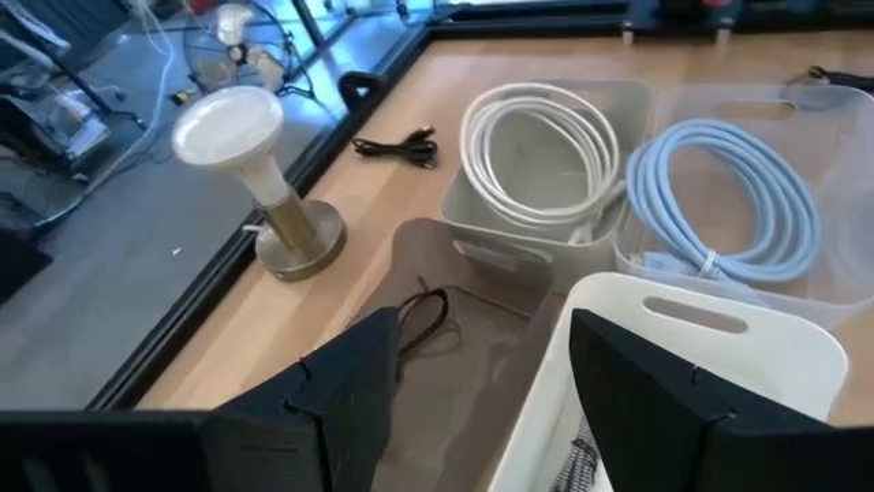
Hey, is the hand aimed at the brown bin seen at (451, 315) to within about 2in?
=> no
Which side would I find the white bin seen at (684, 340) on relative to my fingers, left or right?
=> right
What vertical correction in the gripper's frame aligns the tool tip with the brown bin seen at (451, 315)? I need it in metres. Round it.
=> down by 0.13m
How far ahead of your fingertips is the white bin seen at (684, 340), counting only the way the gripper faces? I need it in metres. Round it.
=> 0.15m
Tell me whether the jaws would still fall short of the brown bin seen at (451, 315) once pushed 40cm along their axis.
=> no
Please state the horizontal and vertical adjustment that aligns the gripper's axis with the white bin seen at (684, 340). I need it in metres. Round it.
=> right by 0.15m, down by 0.10m
